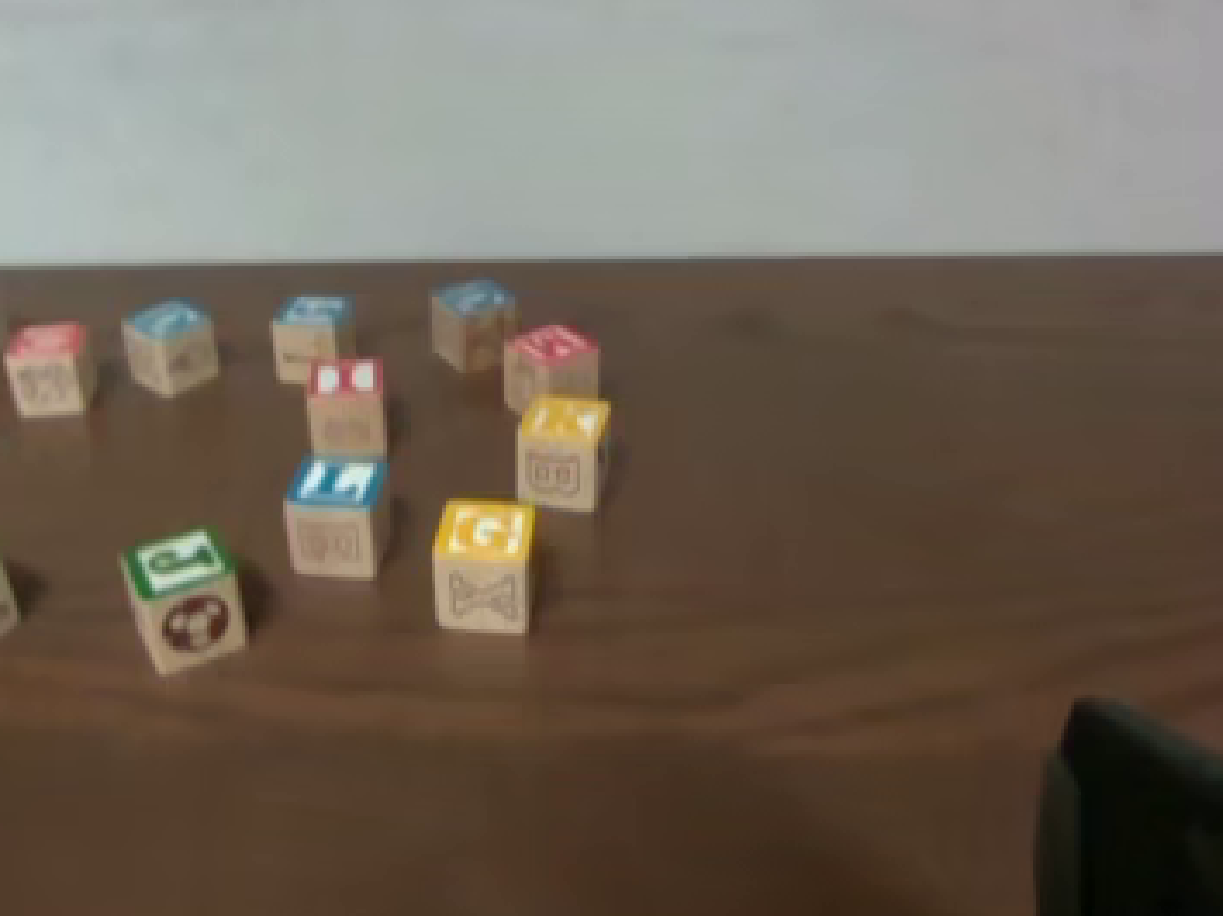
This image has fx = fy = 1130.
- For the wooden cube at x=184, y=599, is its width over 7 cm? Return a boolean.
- false
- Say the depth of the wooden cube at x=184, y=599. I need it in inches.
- ~13 in
